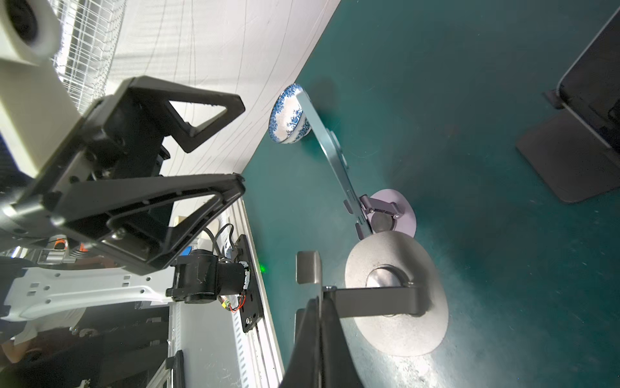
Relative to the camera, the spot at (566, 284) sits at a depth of 0.175 metres.
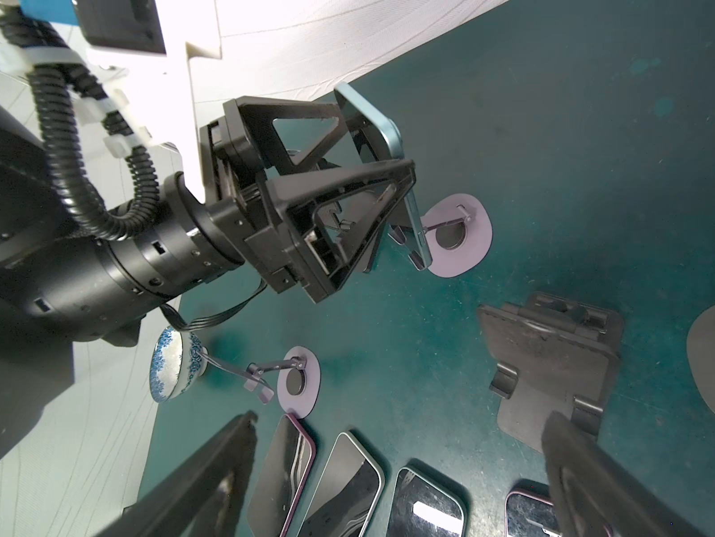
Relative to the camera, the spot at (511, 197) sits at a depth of 0.277 metres.
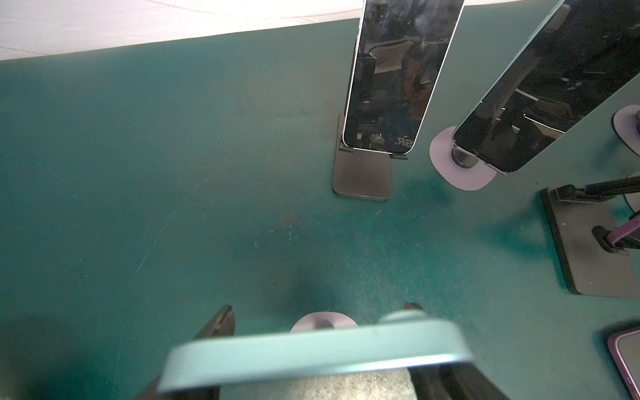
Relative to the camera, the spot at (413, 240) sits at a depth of 0.256 metres.
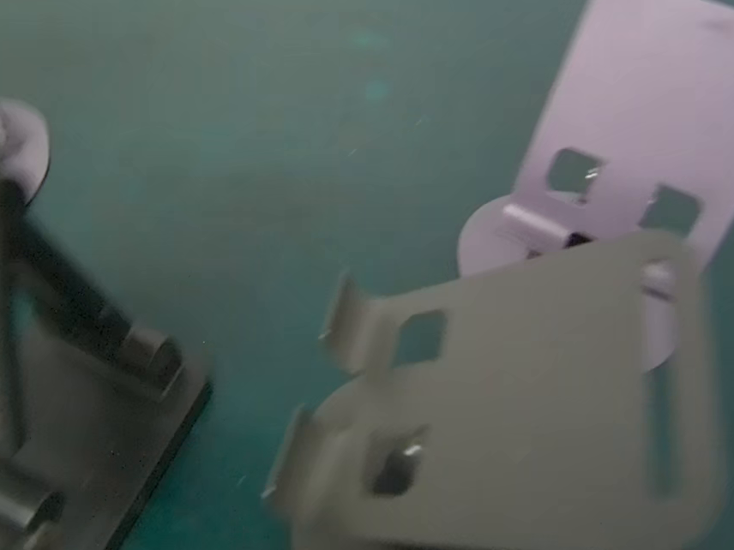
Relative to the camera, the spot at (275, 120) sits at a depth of 0.278 metres.
